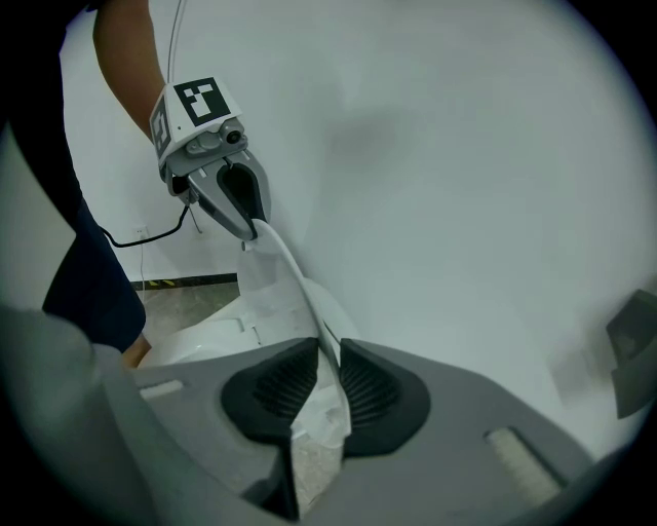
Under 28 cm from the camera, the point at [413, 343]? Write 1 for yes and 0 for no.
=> 0
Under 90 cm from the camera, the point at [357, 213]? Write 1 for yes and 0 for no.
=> 1
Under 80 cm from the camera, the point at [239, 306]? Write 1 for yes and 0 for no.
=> 1
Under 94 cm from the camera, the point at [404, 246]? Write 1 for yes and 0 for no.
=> 1
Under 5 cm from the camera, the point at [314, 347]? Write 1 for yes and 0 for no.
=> 0
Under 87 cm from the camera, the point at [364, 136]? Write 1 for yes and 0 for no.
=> 1
